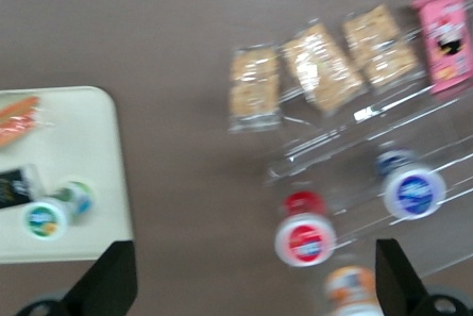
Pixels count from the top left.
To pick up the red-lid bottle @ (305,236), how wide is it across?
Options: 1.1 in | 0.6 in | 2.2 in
2.2 in
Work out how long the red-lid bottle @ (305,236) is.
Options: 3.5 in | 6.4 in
3.5 in
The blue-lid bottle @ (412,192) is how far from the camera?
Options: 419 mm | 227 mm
419 mm
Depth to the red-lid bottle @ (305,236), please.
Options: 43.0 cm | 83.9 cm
43.0 cm
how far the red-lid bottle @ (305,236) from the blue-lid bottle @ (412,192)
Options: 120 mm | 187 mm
120 mm
